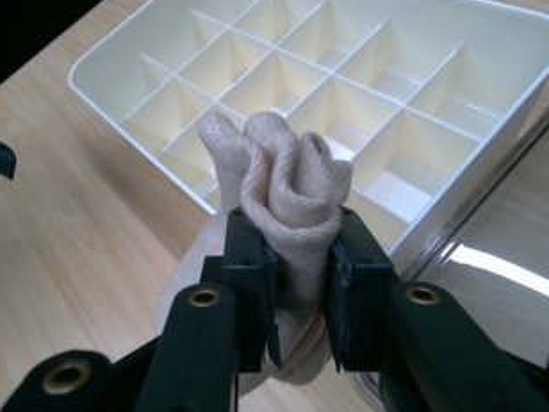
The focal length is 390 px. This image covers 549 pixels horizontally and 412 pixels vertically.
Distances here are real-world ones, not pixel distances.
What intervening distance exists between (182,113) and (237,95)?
6.7 centimetres

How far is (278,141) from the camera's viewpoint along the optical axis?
9.0 cm

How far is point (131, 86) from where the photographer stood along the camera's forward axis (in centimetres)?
34.6

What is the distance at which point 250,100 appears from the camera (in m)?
0.310

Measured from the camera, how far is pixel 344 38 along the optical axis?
0.332 metres

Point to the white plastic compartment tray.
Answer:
(544,68)

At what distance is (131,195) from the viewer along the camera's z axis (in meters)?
0.332

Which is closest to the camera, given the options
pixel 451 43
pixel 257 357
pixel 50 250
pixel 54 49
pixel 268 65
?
pixel 257 357

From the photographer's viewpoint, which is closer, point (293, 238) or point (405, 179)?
point (293, 238)

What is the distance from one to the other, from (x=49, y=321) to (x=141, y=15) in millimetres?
262

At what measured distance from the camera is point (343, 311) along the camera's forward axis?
2.97 inches

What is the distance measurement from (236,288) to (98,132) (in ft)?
1.197

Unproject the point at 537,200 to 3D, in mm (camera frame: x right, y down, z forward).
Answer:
(162, -3, 246)

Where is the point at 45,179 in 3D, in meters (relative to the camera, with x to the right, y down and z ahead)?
(-0.226, -0.026, 0.370)

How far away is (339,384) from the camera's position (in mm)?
223

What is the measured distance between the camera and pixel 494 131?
0.189m

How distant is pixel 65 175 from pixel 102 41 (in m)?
0.133

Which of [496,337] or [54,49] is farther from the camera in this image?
[54,49]
